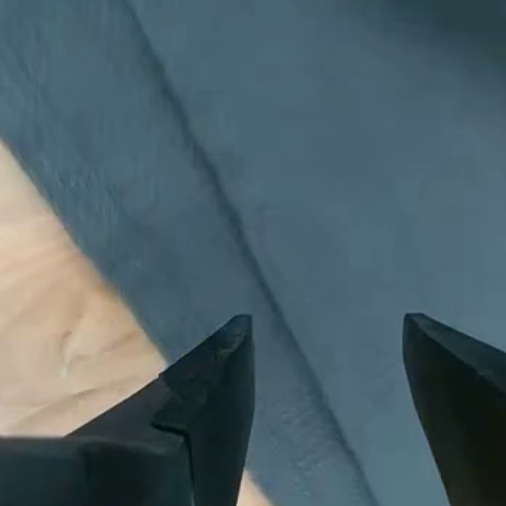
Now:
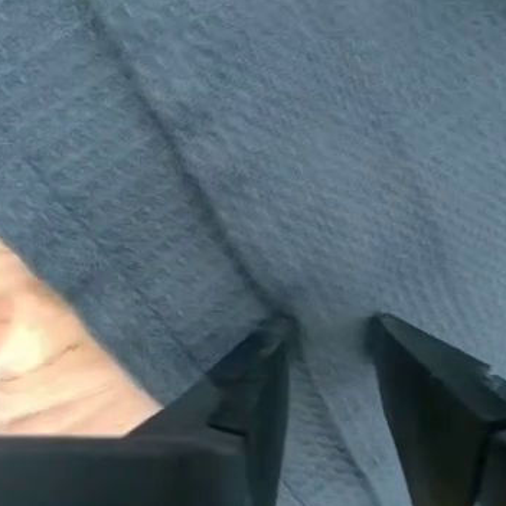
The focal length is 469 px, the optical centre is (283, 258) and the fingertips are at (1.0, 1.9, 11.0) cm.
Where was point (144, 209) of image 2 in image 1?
[194, 231]
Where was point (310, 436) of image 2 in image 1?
[306, 419]
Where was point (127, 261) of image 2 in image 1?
[178, 274]
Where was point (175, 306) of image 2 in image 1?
[209, 307]
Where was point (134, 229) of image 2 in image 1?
[186, 247]
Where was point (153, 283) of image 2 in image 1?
[195, 290]
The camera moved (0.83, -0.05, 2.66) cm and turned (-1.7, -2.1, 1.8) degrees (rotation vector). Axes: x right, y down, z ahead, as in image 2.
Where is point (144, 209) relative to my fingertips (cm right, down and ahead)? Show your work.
In image 1: (194, 231)
Lens distortion: small
Without the rotation = (194, 231) rotated by (1.7, 2.1, -1.8) degrees = (211, 220)
Parallax in x = 211 - 144 = 67 px
Pixels from centre = 211 - 283 = -72 px
Depth = (focal length * move right - pixels from centre * move ahead) / parallax = (469 * 0.83 - (-72) * 2.66) / 67 = (389.27 - (-191.52)) / 67 = 580.79 / 67 = 8.7 cm
Right of the camera = (x - centre x) * depth / focal length = (144 - 283) * 8.7 / 469 = -2.6 cm
Down from the camera = (y - centre y) * depth / focal length = (209 - 258) * 8.7 / 469 = -0.9 cm
From the fingertips = (right, down, depth) - fingertips = (-2.6, -0.9, 8.7) - (1.0, 1.9, 11.0) = (-3.6, -2.8, -2.3) cm
Between the fingers? no
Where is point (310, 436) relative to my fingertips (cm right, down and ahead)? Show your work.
In image 1: (306, 419)
Lens distortion: small
Without the rotation = (306, 419) rotated by (1.7, 2.1, -1.8) degrees = (328, 403)
Parallax in y = 403 - 436 = -33 px
Pixels from centre = 403 - 258 = 145 px
Depth = (focal length * move down - pixels from centre * move ahead) / parallax = (469 * (-0.05) - 145 * 2.66) / (-33) = (-23.45 - 385.7) / (-33) = -409.15 / (-33) = 12.4 cm
Right of the camera = (x - centre x) * depth / focal length = (310 - 283) * 12.4 / 469 = 0.7 cm
Down from the camera = (y - centre y) * depth / focal length = (436 - 258) * 12.4 / 469 = 4.7 cm
From the fingertips = (right, down, depth) - fingertips = (0.7, 4.7, 12.4) - (1.0, 1.9, 11.0) = (-0.3, 2.8, 1.4) cm
Between the fingers? no
